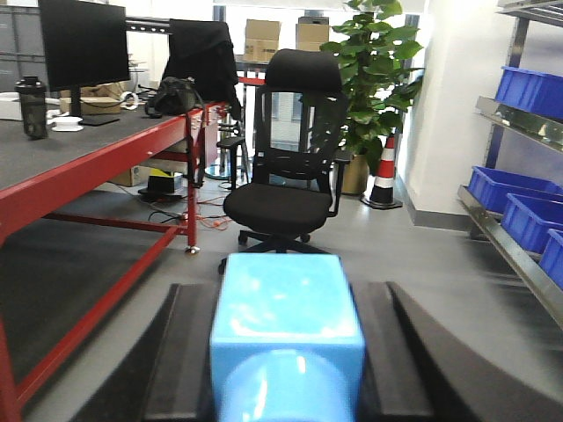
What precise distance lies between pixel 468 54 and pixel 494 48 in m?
0.13

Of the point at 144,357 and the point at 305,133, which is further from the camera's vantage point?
the point at 305,133

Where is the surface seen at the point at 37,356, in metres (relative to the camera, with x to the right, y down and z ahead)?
(-0.872, 0.571, 1.570)

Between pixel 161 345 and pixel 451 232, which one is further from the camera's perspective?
pixel 451 232

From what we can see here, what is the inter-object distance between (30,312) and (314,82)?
162.4 centimetres

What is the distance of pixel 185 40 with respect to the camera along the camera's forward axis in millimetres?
2265

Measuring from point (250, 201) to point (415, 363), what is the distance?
1959mm

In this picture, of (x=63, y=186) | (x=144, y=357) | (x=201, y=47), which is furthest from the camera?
(x=201, y=47)

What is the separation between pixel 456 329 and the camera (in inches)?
72.63

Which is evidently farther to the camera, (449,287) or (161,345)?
(449,287)

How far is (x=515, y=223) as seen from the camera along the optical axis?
6.288 ft

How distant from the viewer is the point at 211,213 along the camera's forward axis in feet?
9.31

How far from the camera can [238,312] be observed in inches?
3.42

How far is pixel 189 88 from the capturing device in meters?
2.12

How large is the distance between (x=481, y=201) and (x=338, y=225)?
0.86 m

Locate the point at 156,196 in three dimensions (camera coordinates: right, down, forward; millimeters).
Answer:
(-846, -3, 2947)

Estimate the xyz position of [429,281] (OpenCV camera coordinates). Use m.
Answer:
(0.737, 0.423, 2.181)

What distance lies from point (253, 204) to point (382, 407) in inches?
76.15

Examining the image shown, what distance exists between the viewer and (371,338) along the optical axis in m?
0.09

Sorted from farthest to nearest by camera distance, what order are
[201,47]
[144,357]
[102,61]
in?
[201,47] → [102,61] → [144,357]

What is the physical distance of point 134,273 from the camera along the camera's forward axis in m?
1.90

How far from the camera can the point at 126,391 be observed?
75mm

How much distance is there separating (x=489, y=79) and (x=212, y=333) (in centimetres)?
268.4
